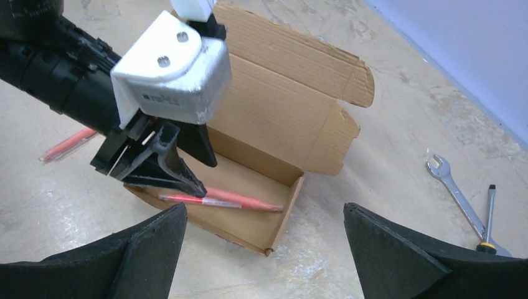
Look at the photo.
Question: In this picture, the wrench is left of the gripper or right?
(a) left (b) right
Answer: (b)

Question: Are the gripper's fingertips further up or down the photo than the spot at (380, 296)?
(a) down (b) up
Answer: (b)

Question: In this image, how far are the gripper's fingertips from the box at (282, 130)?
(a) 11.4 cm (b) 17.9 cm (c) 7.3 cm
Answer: (b)

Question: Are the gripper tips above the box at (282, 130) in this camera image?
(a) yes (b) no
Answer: (b)

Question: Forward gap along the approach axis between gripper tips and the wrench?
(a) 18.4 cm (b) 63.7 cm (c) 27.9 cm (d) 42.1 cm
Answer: (a)

